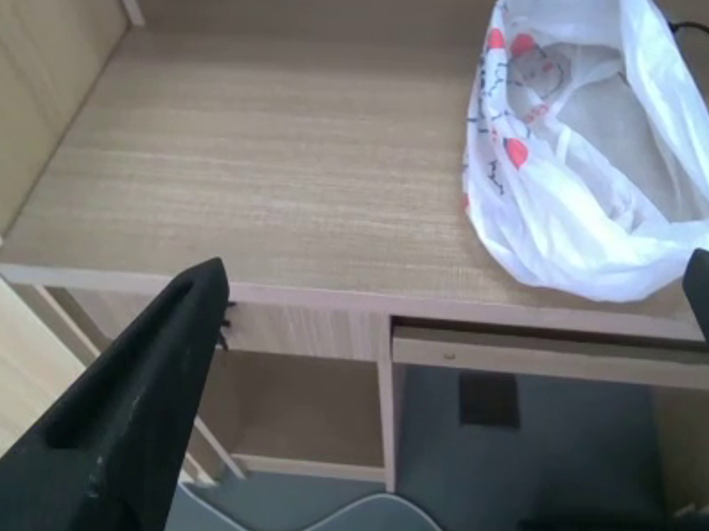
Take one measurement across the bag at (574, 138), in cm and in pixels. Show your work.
Physical size ≈ 20.4 cm
Edge pixels: (465, 190), (694, 82)
Size in the image = sqrt((694 - 465)^2 + (190 - 82)^2) = 253 px
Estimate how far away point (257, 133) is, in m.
0.546
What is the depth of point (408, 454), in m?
1.104
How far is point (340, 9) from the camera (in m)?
0.658
